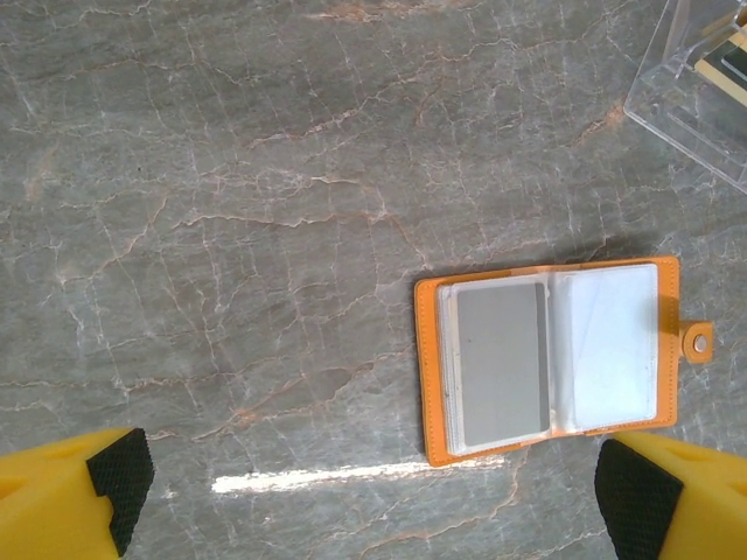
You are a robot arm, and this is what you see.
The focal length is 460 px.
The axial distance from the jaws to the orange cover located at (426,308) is 14.5 cm.
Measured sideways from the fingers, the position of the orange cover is 2.8 cm to the right.
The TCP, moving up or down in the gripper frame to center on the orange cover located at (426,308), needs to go 4.8 cm down.
